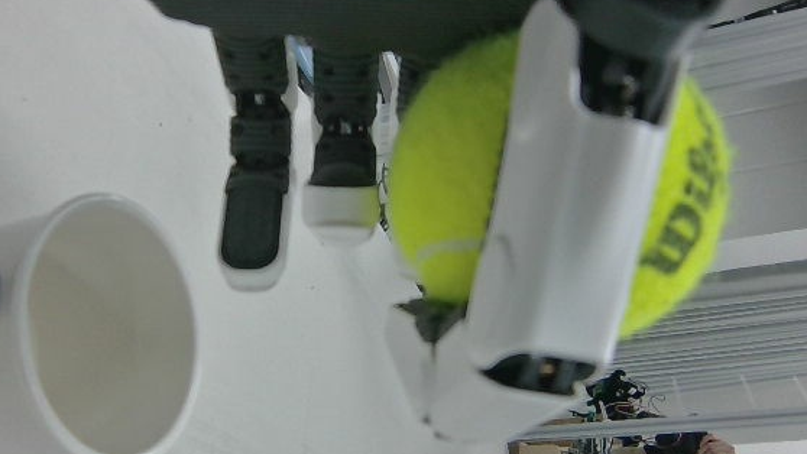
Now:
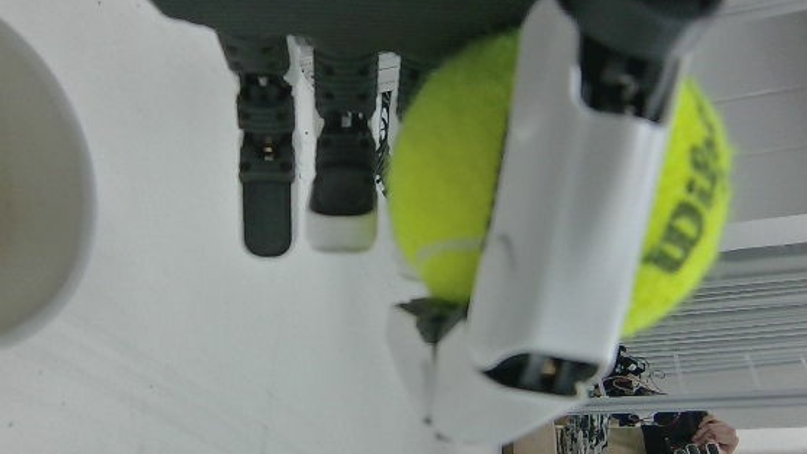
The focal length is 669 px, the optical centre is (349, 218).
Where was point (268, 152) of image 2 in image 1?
moved
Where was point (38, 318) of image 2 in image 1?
[169, 429]
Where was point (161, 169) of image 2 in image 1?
[213, 257]
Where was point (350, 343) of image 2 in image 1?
[370, 389]
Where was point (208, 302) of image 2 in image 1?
[254, 370]
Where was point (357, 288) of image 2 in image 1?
[374, 336]
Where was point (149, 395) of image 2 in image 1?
out of view
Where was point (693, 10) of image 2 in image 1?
on the gripper
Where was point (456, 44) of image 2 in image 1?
on the gripper
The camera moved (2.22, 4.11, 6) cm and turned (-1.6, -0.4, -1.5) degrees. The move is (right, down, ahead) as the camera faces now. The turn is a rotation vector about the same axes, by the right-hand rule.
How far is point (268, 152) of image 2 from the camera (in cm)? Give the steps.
Same point in image 1: it moved, so can't triangulate
Estimated depth ≈ 18.4 cm
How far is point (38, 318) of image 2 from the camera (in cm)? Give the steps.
Same point in image 1: (169, 429)
Lens distortion: small
Corrected for the turn = (169, 429) rotated by (1.6, 0.4, 1.5) degrees = (170, 404)
Disparity in x = 170 - 38 = 132 px
Pixels from centre = 170 - 349 = -179 px
Depth = (focal length * move right - pixels from centre * move ahead) / disparity = (669 * 2.22 - (-179) * 6) / 132 = (1485.18 - (-1074)) / 132 = 2559.18 / 132 = 19.4 cm
